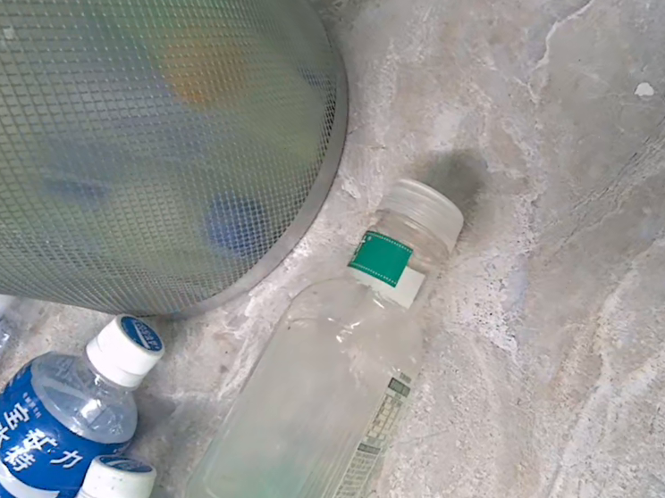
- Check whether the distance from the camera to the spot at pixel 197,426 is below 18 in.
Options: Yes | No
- Yes
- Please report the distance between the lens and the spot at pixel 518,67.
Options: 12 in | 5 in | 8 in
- 12 in
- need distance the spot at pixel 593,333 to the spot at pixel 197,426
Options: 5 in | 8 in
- 8 in
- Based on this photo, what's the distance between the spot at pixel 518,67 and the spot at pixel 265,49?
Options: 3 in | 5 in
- 5 in
